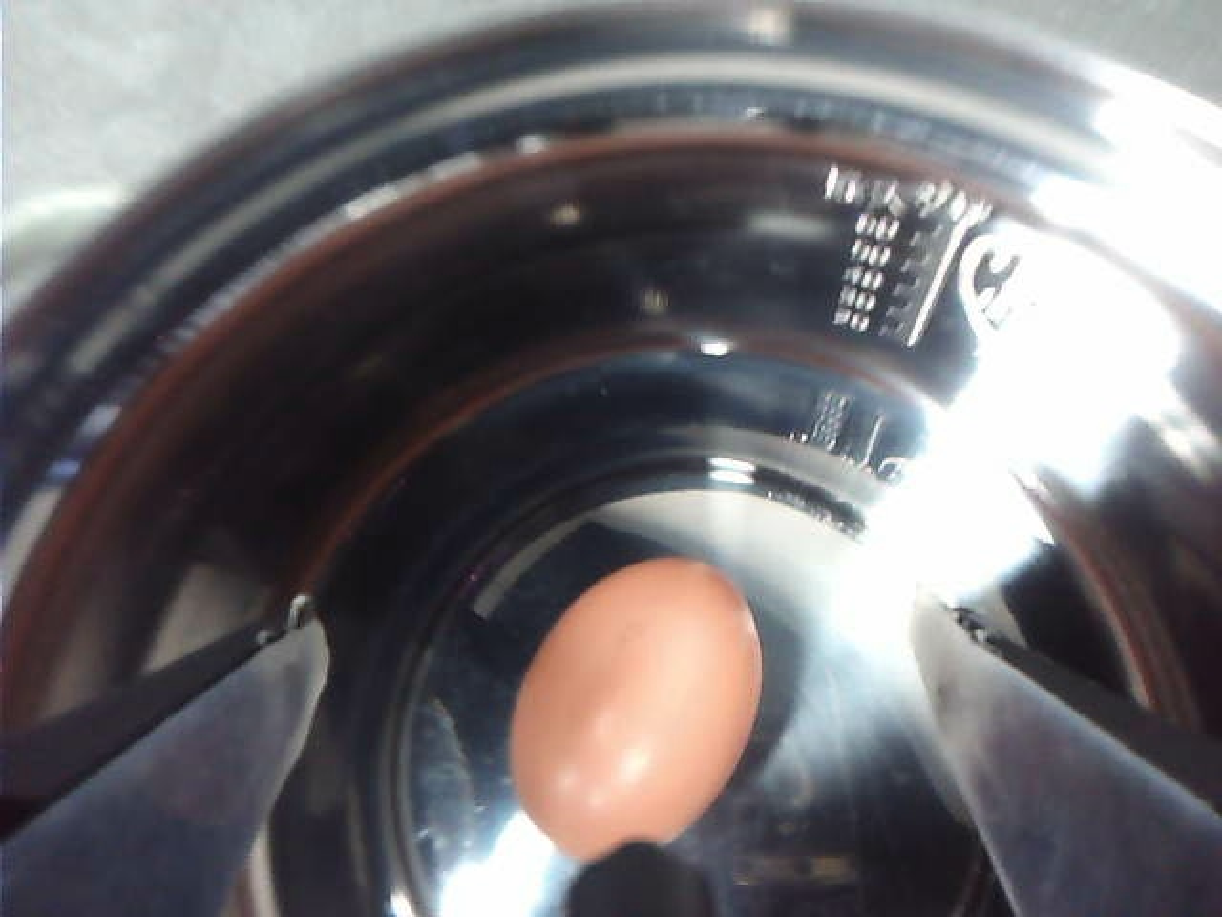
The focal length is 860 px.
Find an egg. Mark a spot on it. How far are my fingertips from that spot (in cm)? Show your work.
Where the fingertips would meet: at (625, 622), depth ≈ 13.4 cm
Egg: at (636, 702), depth ≈ 14.8 cm
Forward = object depth - fingertip depth = 14.8 - 13.4 = 1.4 cm
Right of the fingertips ≈ 0.2 cm
Down from the fingertips ≈ 1.6 cm
Straight-line distance = sqrt(forward^2 + right^2 + down^2) = sqrt(1.4^2 + 0.2^2 + 1.6^2) = 2.1 cm
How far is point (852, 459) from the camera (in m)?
0.21
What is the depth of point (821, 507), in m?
0.22
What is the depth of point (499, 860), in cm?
20.0
